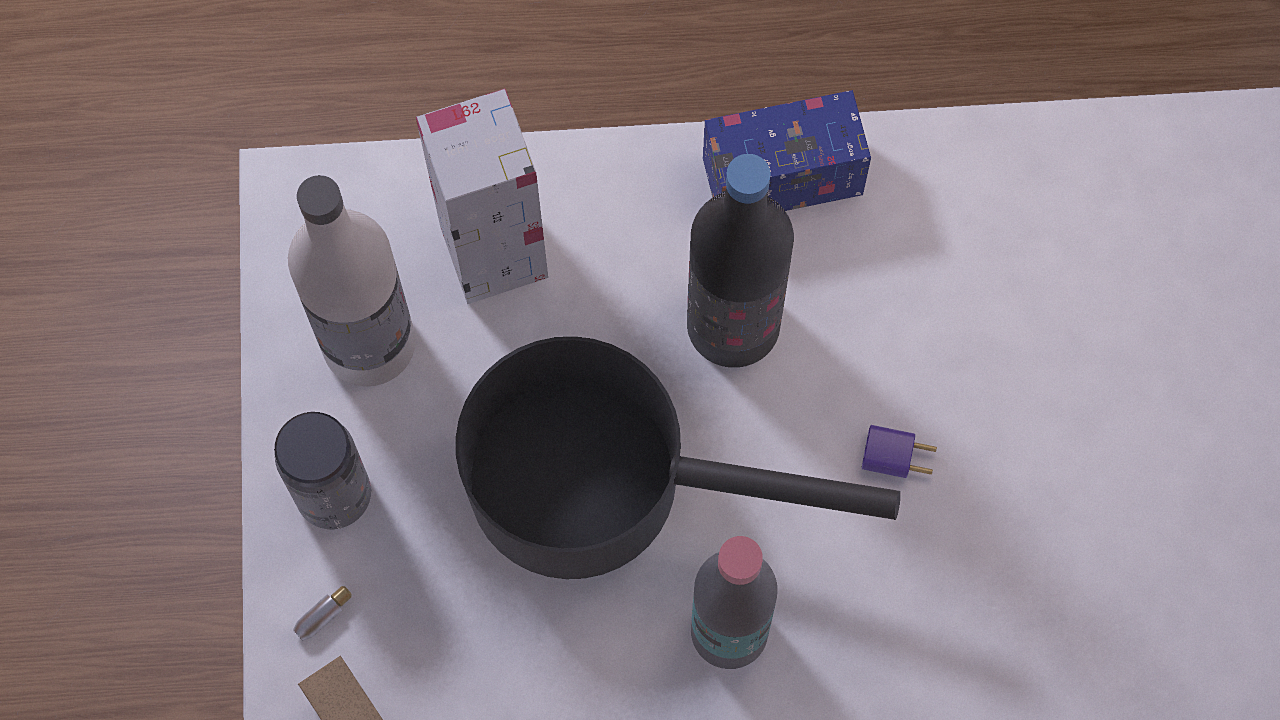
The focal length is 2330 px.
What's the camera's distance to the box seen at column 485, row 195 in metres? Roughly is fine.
1.7 m
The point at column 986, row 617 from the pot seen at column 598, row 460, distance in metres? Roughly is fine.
0.3 m
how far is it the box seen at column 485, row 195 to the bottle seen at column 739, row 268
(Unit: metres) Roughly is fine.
0.2 m
